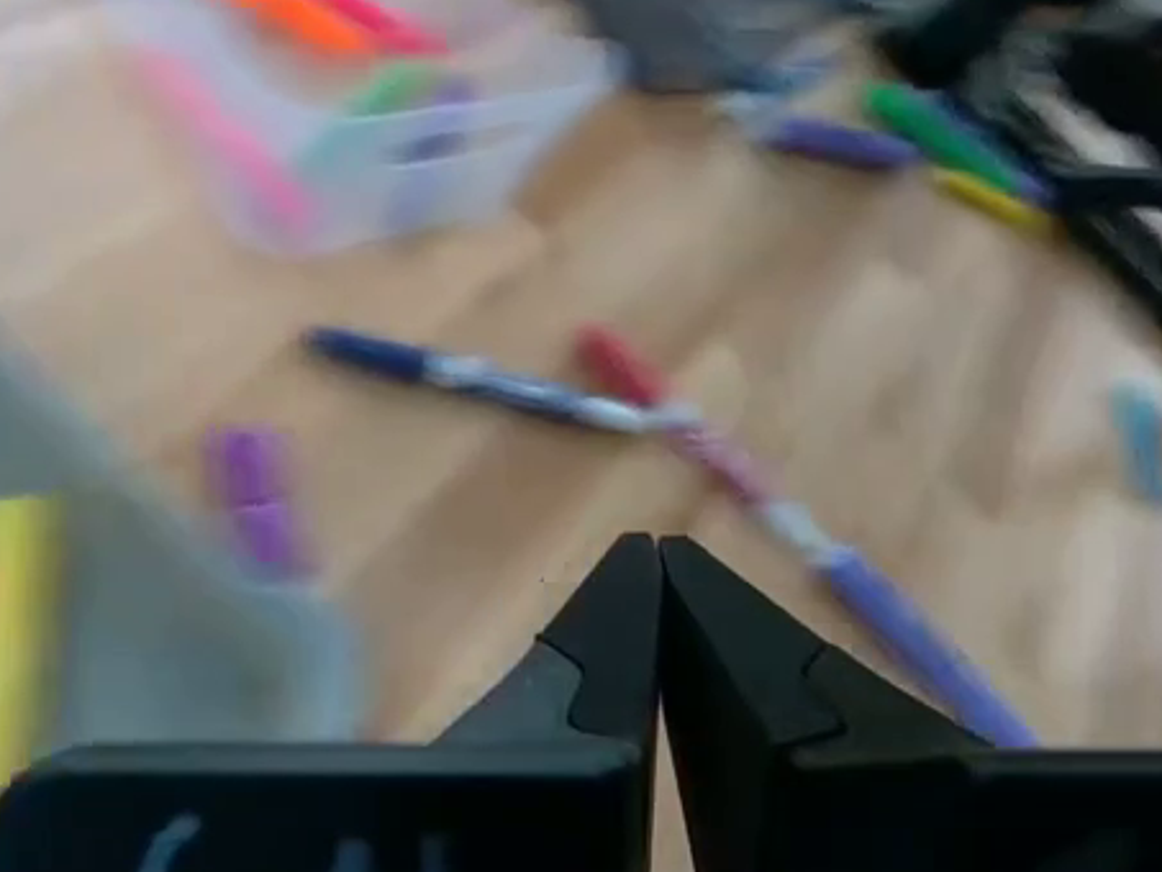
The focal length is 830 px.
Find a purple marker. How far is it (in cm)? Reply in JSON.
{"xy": [244, 450], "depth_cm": 26.6}
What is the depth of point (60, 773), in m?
0.034
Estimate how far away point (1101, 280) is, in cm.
59.9
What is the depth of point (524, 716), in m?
0.061
